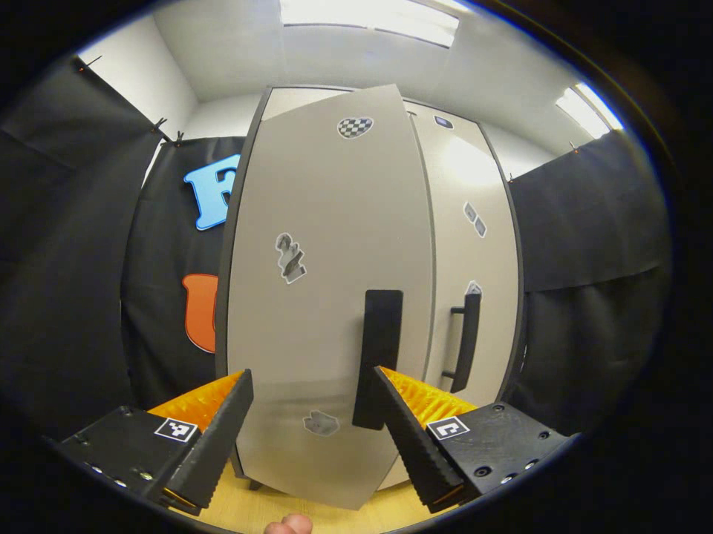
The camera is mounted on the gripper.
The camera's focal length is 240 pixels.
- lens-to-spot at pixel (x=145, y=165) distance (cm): 54.7
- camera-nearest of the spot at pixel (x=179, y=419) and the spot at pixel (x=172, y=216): spot at pixel (x=179, y=419)
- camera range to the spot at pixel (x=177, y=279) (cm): 62.2
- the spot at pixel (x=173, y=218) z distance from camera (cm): 64.6
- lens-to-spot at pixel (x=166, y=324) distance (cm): 57.1
